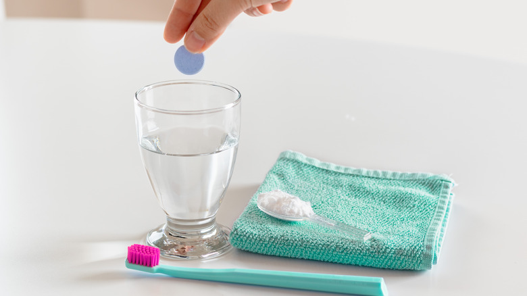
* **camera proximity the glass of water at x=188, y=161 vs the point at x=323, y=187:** glass of water at x=188, y=161
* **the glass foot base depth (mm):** 636
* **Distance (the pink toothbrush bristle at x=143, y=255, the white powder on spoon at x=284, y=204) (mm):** 110
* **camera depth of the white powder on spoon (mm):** 649
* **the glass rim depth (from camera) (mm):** 665
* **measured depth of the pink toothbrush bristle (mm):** 596
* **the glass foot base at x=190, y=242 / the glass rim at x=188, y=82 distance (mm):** 115
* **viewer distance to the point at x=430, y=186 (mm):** 715
